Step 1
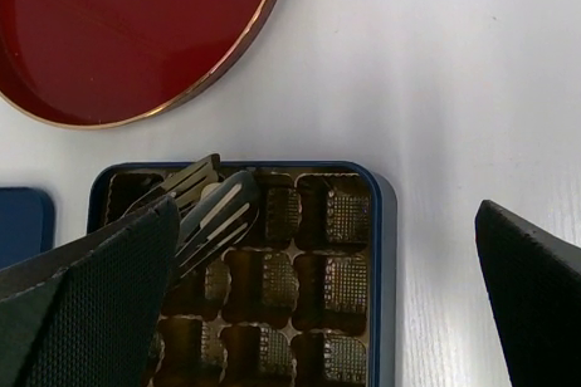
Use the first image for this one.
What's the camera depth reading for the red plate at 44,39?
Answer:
40.6 centimeters
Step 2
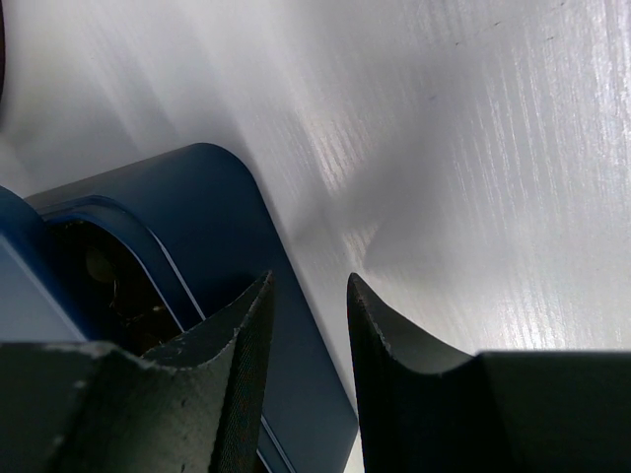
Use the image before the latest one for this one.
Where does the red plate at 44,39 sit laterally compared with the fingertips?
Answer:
23.9 centimeters left
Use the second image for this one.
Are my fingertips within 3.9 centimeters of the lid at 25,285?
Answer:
no
